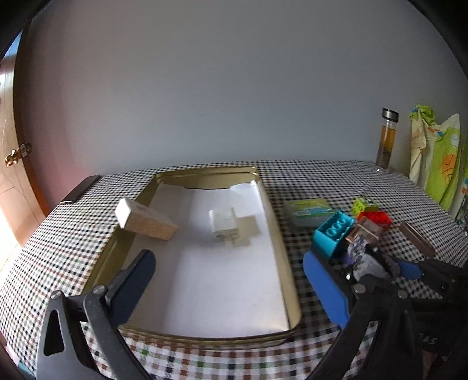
Operator: Taking x to grow rightward, would the offset dx = x_centre - x_object for the cork block at (137,218) be positive or negative?
(A) negative (B) positive
Robot: (B) positive
Operator: Suppose the photo fades out column by column, beginning on the right. Is the cork block at (137,218) gone before the middle of the picture?
(A) no (B) yes
Robot: (A) no
